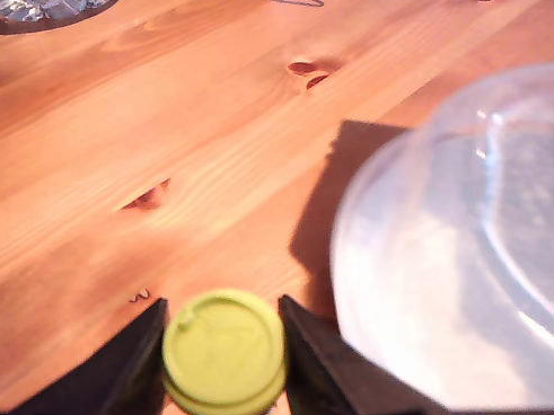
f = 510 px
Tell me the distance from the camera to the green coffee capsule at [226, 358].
approximately 108 mm
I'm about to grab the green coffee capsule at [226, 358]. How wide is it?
approximately 28 mm
